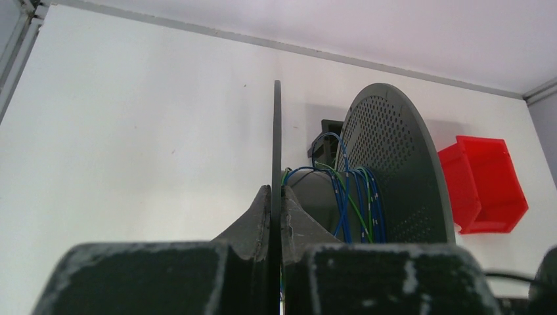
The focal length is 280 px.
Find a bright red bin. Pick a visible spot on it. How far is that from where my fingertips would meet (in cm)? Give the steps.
Where the fingertips would meet: pixel (276, 192), depth ≈ 14.9 cm
Bright red bin: pixel (486, 195), depth ≈ 58.2 cm
Forward = object depth - fingertip depth = 58.2 - 14.9 = 43.3 cm
Right of the fingertips ≈ 43.1 cm
Down from the fingertips ≈ 5.9 cm
Distance = sqrt(forward^2 + right^2 + down^2) = sqrt(43.3^2 + 43.1^2 + 5.9^2) = 61.4 cm
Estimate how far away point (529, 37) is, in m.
0.59
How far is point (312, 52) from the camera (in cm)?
62.0
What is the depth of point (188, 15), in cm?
55.1
